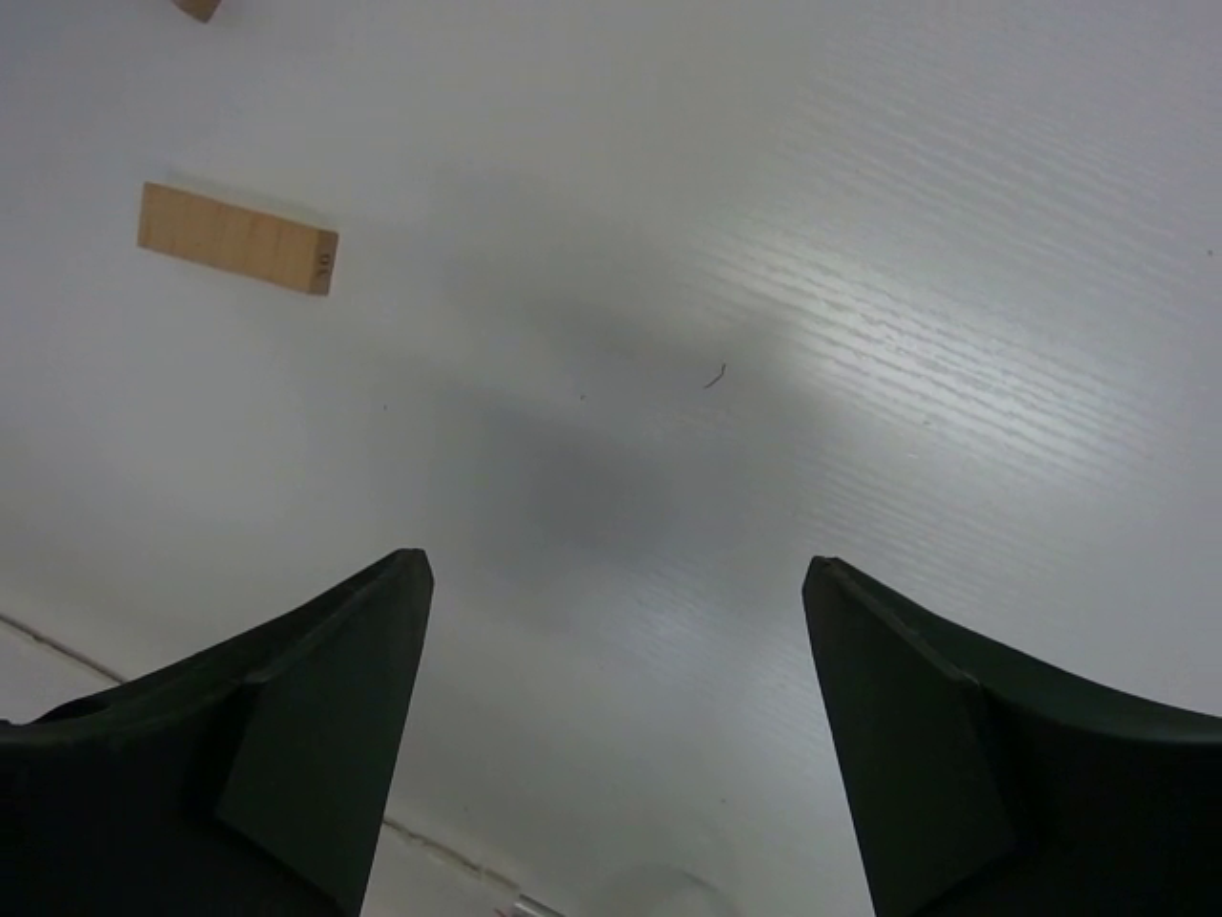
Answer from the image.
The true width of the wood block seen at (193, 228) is 0.9 inches.
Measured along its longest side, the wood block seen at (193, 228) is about 3.0 inches.
